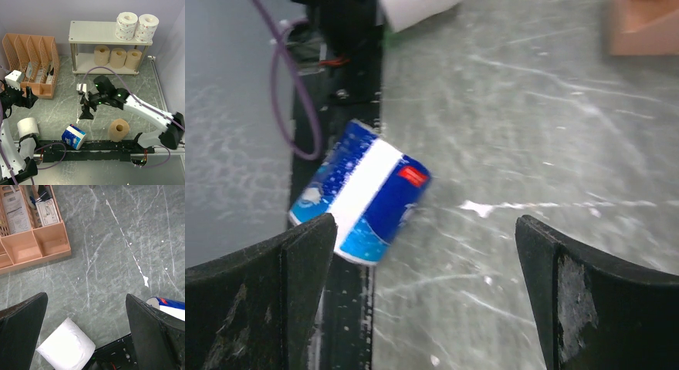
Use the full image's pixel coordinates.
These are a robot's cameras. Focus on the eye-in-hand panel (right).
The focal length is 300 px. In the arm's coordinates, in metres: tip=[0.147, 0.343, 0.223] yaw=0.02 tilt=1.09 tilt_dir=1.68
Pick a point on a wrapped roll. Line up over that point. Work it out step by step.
Wrapped roll: pixel (359, 193)
Where the gripper would land: (464, 232)
Gap right in the picture ≈ -0.085 m
Gap up in the picture ≈ 0.031 m
Picture right, in the arm's axes = (cos(yaw), sin(yaw)) = (cos(0.02), sin(0.02)) = (1.000, 0.020)
Picture up, in the arm's axes = (-sin(yaw), cos(yaw)) = (-0.020, 1.000)
Move = gap right × picture right + gap up × picture up = -0.085 × (1.000, 0.020) + 0.031 × (-0.020, 1.000) = (-0.086, 0.029) m
Target = tip + move = (0.147, 0.343) + (-0.086, 0.029) = (0.061, 0.372) m
Length of the move = √((-0.086)² + 0.029²) = 0.091 m
Lined up before the move (within 0.02 m)? 0.091 ≥ 0.02, so no
